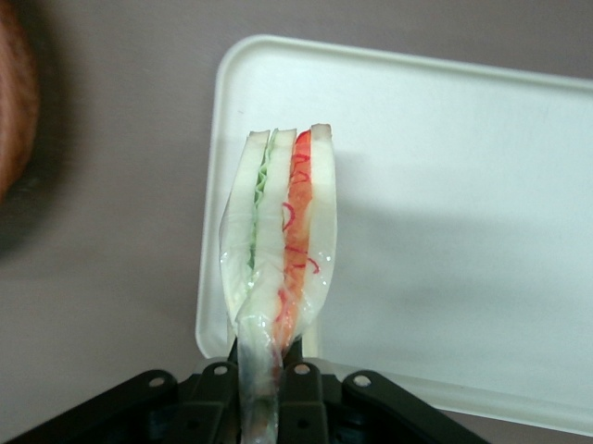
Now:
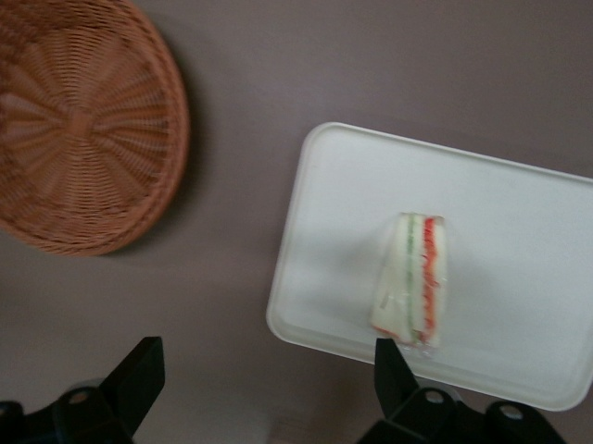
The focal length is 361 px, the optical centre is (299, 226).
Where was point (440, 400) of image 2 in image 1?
on the gripper
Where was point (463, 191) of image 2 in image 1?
[466, 131]
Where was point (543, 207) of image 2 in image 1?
[587, 147]
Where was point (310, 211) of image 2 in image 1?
hidden
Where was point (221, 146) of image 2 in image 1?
[97, 90]
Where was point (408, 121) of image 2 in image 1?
[375, 27]
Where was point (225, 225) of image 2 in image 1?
[121, 209]
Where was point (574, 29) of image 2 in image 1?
out of view
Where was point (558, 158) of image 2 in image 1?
out of view
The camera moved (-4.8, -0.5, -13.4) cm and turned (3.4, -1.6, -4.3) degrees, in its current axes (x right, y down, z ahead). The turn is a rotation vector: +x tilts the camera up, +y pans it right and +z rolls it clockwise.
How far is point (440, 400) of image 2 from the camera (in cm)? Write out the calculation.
Same point in image 1: it moves with the camera, so can't triangulate
Depth by eye ~ 10.1 cm
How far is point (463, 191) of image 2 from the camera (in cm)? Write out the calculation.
Same point in image 1: (466, 131)
Lens distortion: small
Corrected for the turn = (466, 131) rotated by (-3.4, 1.6, 4.3) degrees = (482, 166)
Shift in y = 166 - 191 = -25 px
Pixels from centre = 166 - 226 = -60 px
Depth = (focal length * move down - pixels from centre * move ahead) / shift = (361 * (-0.5) - (-60) * (-13.4)) / (-25) = (-180.5 - 804) / (-25) = -984.5 / (-25) = 39.4 cm
